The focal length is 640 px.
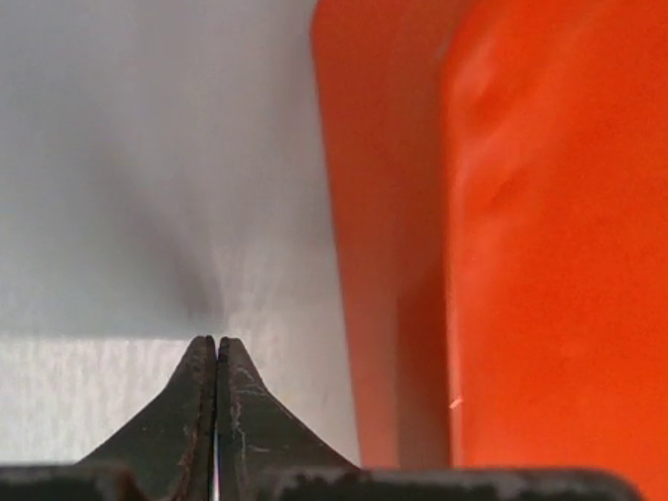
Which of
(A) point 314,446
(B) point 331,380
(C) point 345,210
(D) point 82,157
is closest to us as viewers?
(A) point 314,446

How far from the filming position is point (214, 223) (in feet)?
0.470

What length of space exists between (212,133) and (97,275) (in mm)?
41

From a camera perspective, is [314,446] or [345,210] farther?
[345,210]

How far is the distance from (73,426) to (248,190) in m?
0.073

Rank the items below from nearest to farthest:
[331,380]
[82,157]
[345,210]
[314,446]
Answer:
1. [314,446]
2. [82,157]
3. [345,210]
4. [331,380]

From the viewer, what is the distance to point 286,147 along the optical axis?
142 millimetres

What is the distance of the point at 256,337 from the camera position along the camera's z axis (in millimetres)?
159

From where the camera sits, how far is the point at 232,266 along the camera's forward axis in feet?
0.489

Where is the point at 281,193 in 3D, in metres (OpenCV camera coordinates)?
(-0.012, -0.013, 0.146)

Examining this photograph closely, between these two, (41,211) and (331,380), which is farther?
(331,380)

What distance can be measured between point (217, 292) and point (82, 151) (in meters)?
0.045

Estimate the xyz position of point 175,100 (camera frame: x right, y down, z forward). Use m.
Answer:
(-0.033, -0.031, 0.130)

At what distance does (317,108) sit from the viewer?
5.58 inches

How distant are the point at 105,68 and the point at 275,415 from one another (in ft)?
0.248

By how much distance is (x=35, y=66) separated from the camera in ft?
0.386

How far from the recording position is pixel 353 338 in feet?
0.542

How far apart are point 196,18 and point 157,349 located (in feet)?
0.247

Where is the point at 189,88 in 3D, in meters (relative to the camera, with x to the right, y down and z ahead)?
(-0.030, -0.033, 0.130)

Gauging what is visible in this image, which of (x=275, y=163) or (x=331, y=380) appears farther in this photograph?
(x=331, y=380)

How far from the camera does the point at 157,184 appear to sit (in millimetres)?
135

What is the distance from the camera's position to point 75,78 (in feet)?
0.397

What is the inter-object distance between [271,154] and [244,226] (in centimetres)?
1.7
